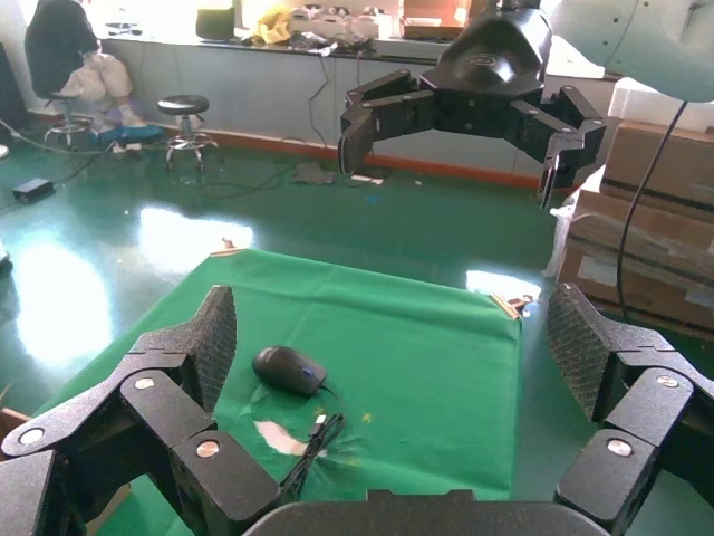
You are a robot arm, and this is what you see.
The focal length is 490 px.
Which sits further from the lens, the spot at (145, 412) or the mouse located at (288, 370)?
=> The mouse located at (288, 370) is deeper.
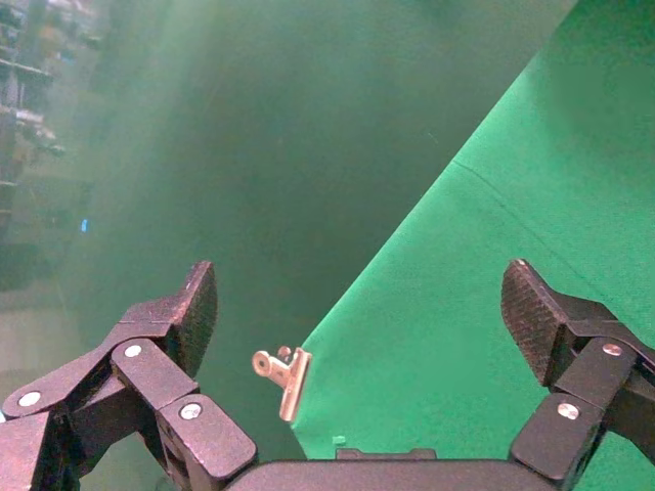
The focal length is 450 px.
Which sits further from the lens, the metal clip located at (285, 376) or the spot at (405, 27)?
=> The metal clip located at (285, 376) is deeper.
